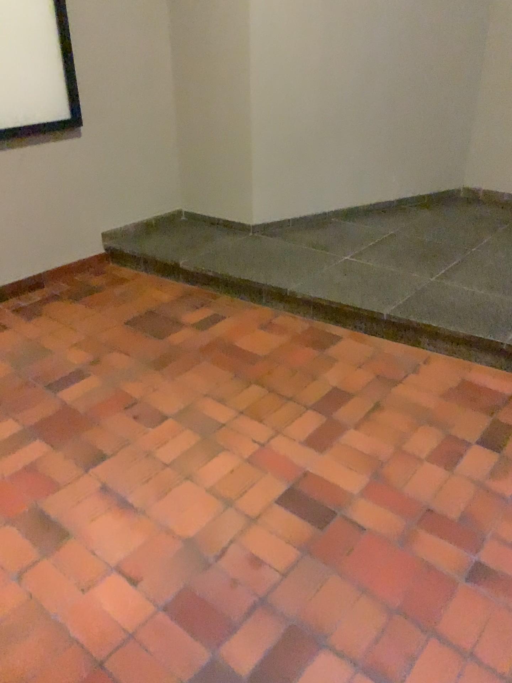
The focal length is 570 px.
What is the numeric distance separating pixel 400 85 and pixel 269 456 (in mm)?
2960

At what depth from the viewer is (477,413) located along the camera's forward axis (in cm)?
232

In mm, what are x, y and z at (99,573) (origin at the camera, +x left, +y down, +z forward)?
(457, 701, 1658)

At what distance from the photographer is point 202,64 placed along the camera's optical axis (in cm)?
356

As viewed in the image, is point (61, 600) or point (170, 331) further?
point (170, 331)

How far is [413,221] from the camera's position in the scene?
399 centimetres

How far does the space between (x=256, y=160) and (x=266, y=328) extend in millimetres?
1292

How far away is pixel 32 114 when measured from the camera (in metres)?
3.08

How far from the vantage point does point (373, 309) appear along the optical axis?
2.84 m

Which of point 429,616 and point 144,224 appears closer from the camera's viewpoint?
point 429,616

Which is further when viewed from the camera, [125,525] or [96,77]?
[96,77]

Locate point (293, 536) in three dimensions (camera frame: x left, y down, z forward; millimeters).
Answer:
(-120, 633, 1773)

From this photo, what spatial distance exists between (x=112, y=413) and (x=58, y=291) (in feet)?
4.27

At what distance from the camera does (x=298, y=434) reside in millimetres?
2221

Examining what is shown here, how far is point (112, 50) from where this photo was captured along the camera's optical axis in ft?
10.9

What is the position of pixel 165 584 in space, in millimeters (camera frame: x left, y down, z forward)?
(257, 718, 1625)

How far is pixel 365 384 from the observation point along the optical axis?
8.22 ft

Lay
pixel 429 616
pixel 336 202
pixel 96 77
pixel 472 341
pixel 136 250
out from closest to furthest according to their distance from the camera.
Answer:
pixel 429 616 < pixel 472 341 < pixel 96 77 < pixel 136 250 < pixel 336 202

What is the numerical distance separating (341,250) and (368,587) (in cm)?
229

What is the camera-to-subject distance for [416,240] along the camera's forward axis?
3652mm

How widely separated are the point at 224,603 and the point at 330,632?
11.8 inches

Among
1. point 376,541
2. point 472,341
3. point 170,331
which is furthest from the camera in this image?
point 170,331

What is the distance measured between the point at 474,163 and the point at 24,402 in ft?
12.2
